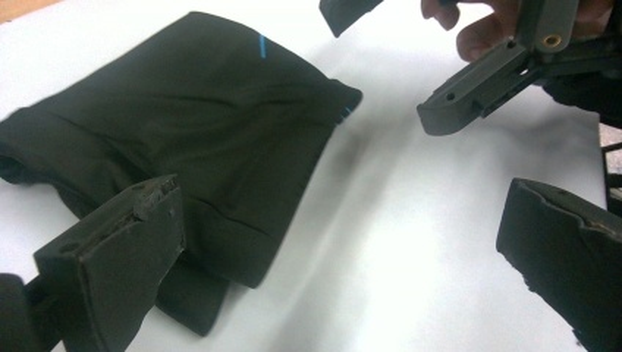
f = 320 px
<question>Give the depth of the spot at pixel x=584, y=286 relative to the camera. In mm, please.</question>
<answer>Around 64 mm.</answer>
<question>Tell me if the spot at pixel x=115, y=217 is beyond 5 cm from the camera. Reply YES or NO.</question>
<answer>YES</answer>
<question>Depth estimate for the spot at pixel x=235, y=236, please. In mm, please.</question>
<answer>145 mm or so.</answer>
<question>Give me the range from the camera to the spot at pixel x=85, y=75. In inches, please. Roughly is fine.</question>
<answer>Depth: 9 in.</answer>
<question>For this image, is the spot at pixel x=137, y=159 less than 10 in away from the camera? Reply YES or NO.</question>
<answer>YES</answer>
